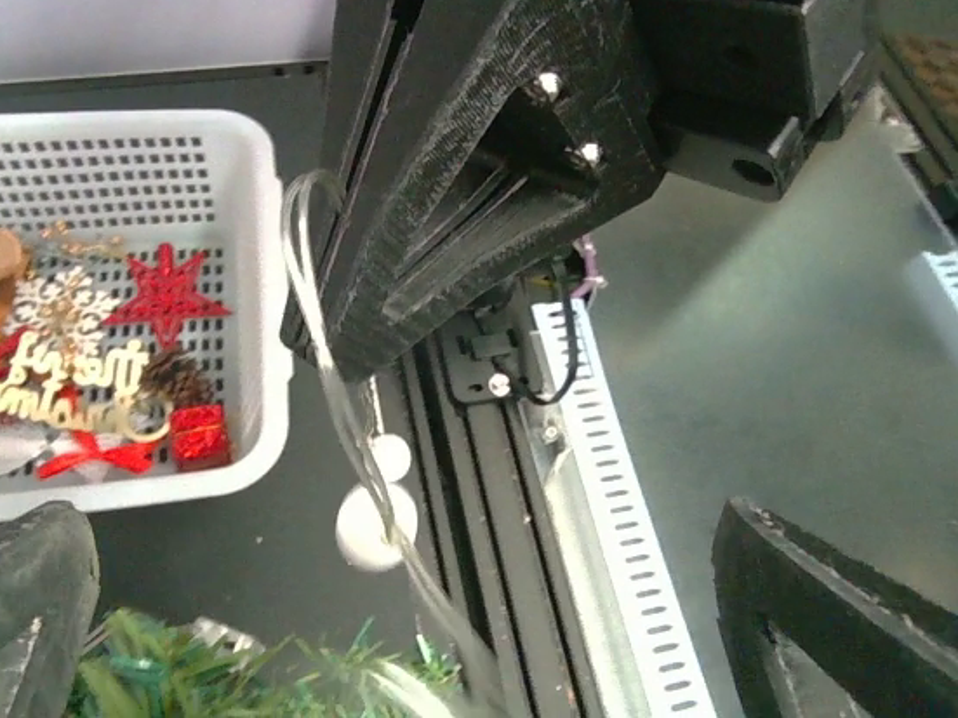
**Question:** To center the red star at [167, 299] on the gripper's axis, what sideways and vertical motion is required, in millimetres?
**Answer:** left 181 mm / down 142 mm

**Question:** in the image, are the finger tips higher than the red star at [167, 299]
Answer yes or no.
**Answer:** no

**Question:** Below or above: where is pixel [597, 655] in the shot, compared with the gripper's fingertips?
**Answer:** below

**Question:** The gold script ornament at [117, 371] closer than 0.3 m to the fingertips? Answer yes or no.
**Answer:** no

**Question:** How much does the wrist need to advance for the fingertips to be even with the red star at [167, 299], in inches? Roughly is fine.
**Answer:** 15 in

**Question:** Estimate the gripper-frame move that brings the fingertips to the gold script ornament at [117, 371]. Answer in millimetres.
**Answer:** left 205 mm / down 174 mm / forward 331 mm

